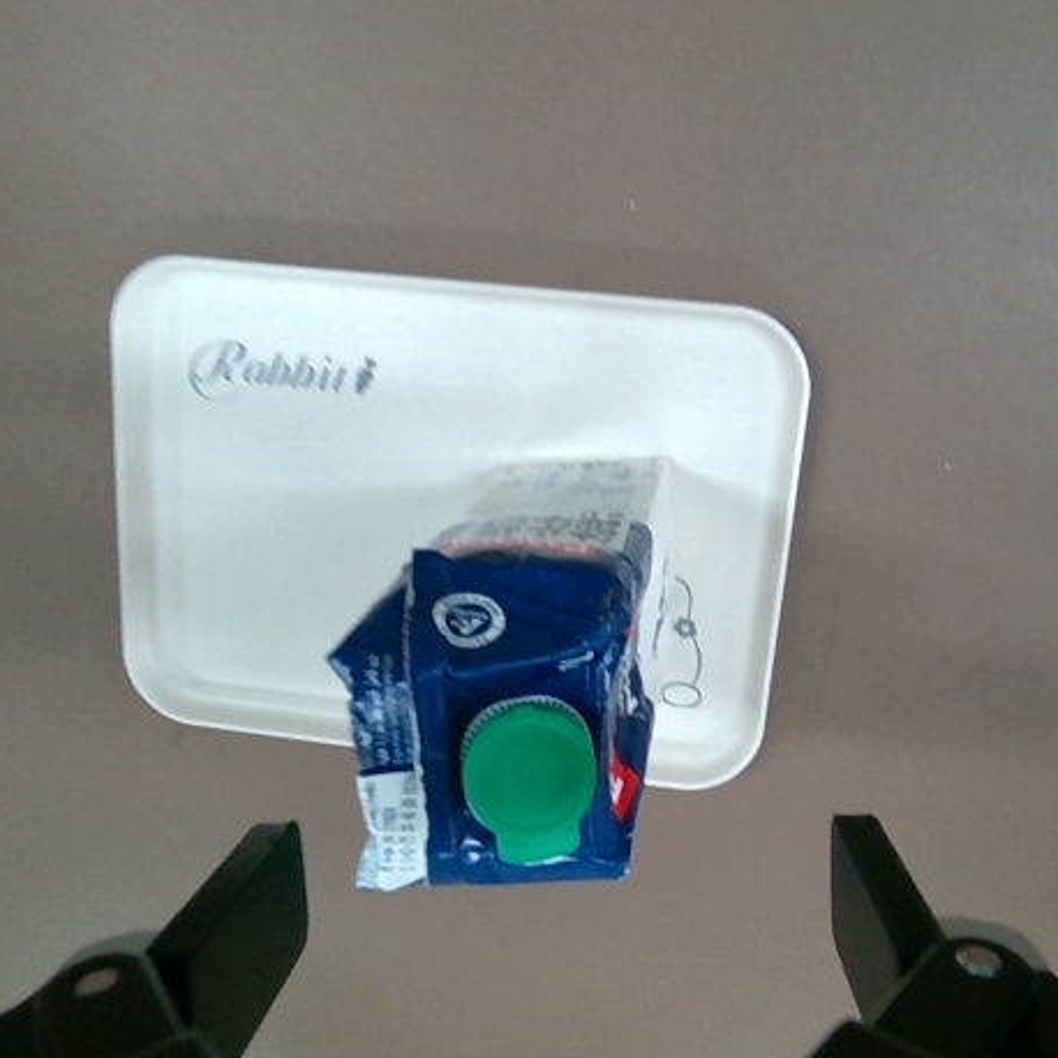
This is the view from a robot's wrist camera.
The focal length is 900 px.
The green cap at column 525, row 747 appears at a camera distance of 20.3 centimeters.
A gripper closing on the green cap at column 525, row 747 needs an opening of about 3.0 centimeters.
